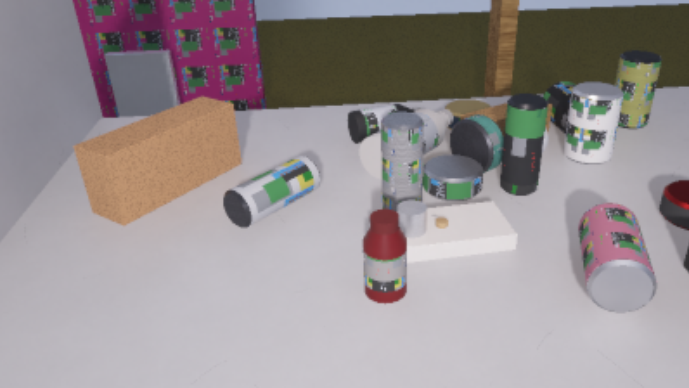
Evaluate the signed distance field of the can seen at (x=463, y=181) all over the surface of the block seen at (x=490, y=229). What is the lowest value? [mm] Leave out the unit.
42
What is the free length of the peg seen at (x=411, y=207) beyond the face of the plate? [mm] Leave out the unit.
31
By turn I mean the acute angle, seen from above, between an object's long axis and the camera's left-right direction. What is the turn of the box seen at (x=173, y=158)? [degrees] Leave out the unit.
54
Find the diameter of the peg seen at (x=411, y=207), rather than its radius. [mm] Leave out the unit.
36
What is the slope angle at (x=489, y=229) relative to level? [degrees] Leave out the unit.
2
